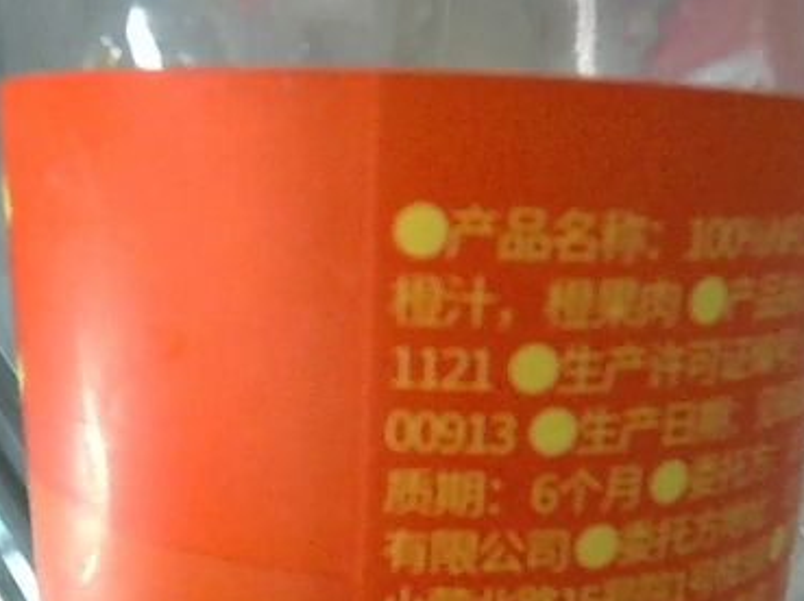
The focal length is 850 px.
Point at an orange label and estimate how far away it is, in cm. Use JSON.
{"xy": [425, 369], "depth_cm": 4.0}
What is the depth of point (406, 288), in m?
0.039
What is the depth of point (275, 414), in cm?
4.1
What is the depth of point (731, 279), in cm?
4.2
